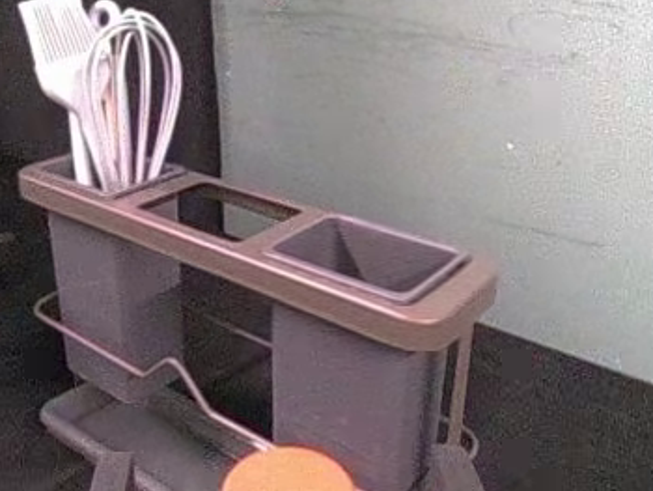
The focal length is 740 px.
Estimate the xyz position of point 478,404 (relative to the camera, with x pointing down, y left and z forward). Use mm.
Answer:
(97, -92, 475)

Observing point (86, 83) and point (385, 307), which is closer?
point (385, 307)

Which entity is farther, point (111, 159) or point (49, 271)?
point (49, 271)

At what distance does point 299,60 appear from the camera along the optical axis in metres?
0.927

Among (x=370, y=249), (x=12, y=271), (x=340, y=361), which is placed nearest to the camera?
(x=340, y=361)

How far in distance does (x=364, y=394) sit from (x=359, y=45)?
661mm

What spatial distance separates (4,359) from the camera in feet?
1.578

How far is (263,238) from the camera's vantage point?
29.8 centimetres

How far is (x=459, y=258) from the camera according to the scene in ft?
0.925

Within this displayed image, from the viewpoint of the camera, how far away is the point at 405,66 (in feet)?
2.775

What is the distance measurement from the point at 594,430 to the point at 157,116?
2.389ft

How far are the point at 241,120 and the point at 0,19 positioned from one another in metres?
0.345

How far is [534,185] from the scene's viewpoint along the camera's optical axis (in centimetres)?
81.1

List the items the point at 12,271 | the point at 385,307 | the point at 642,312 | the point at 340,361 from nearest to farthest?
the point at 385,307 → the point at 340,361 → the point at 12,271 → the point at 642,312

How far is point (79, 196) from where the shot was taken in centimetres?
33.3

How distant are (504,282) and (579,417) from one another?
41.2 cm

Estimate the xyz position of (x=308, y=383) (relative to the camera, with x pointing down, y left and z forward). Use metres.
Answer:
(0.054, 0.008, 0.296)

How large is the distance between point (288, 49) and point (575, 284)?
441 millimetres

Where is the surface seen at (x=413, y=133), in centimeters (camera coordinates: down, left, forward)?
(-13.2, -9.9, 87.2)

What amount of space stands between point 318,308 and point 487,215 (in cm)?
61.9

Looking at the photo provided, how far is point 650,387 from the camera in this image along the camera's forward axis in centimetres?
49.9

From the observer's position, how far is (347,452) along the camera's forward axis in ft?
0.970
